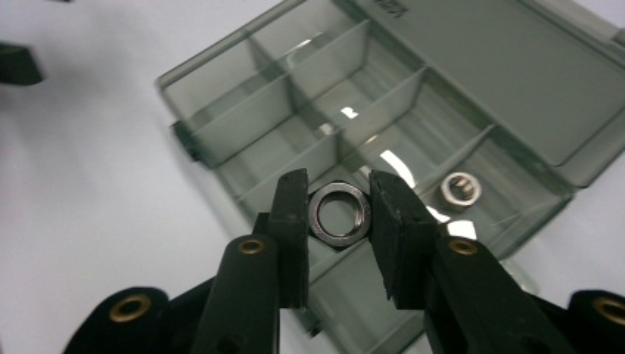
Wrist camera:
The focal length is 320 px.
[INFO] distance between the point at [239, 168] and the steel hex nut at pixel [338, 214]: 7.2 cm
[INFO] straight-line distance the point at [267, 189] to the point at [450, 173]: 11.1 cm
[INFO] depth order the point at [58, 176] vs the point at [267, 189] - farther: The point at [58, 176]
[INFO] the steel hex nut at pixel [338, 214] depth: 19.1 cm
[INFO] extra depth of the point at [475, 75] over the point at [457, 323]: 15.9 cm
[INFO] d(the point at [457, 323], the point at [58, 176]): 26.3 cm
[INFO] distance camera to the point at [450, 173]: 19.5 cm
